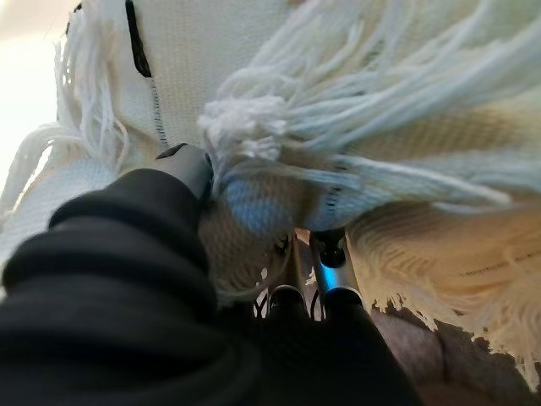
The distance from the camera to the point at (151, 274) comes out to 2 inches.
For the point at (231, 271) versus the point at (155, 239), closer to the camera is the point at (155, 239).
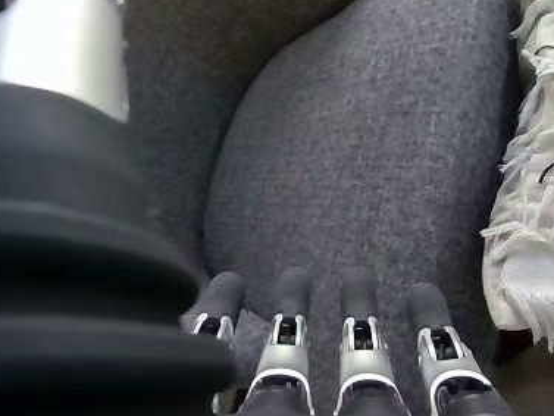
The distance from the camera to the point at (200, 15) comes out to 32 inches.
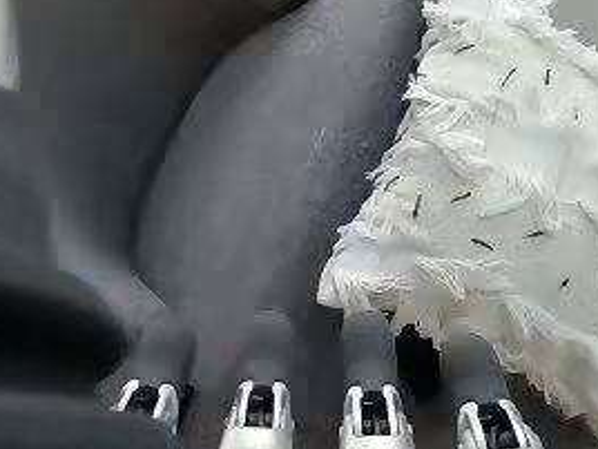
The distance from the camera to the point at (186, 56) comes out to 48 inches.
